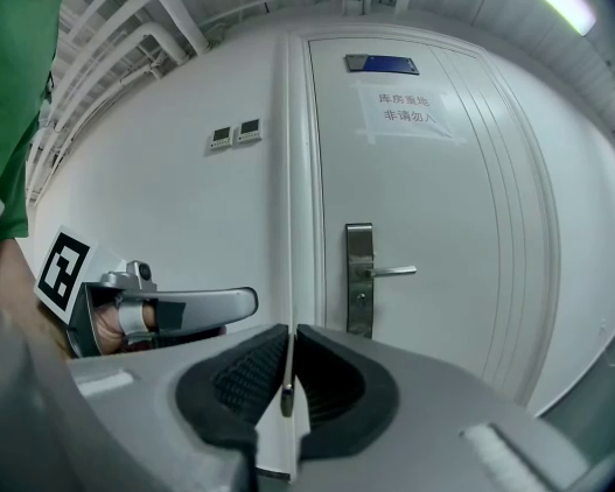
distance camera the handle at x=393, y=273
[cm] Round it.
Around 42 centimeters.

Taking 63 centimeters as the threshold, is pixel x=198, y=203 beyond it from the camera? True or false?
False.

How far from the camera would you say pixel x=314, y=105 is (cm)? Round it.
That's 45 centimeters.

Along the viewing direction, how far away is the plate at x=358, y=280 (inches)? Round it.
Depth: 17 inches.

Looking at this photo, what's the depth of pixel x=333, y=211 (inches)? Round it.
18 inches, roughly.

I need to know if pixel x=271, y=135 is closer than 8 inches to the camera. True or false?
False.

